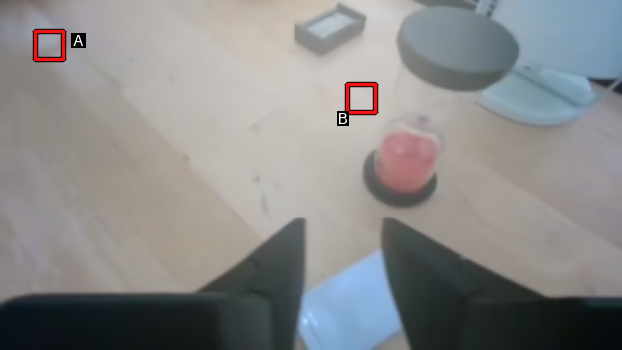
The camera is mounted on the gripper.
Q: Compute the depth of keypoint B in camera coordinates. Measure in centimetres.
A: 25.0 cm
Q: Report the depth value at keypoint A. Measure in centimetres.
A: 27.2 cm
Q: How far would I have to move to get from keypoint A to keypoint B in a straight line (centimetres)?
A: 27.3 cm
